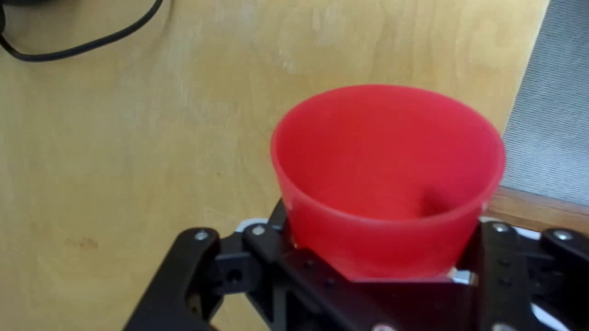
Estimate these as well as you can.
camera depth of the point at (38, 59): 25 cm
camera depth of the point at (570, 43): 90 cm
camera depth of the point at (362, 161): 16 cm
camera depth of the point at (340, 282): 9 cm
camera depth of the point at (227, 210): 27 cm
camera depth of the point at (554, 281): 11 cm
